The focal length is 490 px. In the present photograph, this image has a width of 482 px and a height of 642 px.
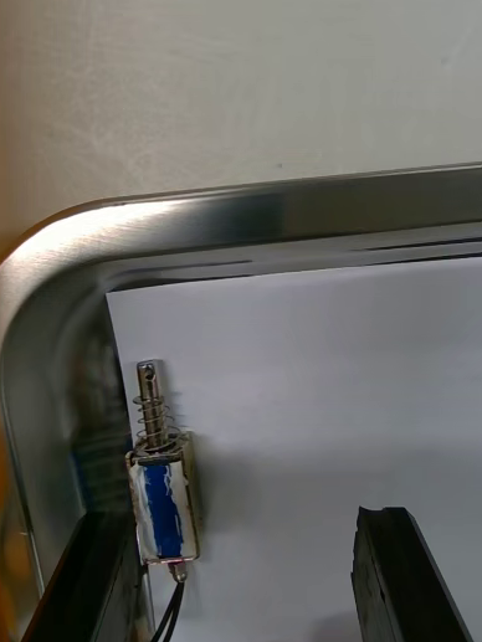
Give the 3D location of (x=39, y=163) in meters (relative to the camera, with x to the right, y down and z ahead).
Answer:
(-0.052, -0.040, 0.123)

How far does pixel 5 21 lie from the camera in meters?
0.12

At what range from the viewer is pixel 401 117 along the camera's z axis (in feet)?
0.41

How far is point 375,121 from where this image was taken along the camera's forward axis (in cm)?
12.4

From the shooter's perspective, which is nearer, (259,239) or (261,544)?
(259,239)

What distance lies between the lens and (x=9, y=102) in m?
0.12

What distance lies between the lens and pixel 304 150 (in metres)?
0.12

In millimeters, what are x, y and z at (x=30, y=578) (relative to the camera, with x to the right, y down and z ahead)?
(-48, 59, 115)

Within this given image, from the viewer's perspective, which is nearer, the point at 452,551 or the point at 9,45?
the point at 9,45

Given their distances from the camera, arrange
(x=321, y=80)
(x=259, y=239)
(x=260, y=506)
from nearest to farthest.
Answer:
(x=259, y=239) < (x=321, y=80) < (x=260, y=506)

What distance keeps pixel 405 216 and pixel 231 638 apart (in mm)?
134

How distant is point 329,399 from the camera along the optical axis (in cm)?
13.7

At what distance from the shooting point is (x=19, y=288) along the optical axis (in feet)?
0.33

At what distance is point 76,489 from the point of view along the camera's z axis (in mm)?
124

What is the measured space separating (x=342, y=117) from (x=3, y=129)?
8.7cm

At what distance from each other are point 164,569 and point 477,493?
9.4cm

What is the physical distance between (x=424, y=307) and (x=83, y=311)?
0.09m

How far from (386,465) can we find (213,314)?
0.07m

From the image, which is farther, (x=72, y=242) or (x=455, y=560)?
(x=455, y=560)

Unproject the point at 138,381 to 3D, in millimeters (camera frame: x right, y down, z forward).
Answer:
(-27, 16, 131)

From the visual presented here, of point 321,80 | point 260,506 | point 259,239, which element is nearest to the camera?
point 259,239

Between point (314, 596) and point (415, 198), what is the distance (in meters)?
0.12

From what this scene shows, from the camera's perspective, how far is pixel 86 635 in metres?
0.08
